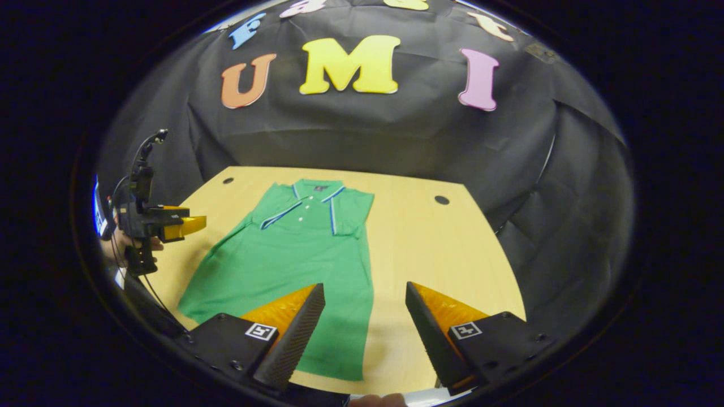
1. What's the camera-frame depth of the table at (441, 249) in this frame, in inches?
15.5 in
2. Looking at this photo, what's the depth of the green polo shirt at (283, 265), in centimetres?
32.9 cm
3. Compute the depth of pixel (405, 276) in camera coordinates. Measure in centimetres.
33.0 cm
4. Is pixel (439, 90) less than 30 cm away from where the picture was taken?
No
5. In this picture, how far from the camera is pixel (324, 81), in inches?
19.3 in
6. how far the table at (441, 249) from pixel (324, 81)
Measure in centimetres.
70.7 cm
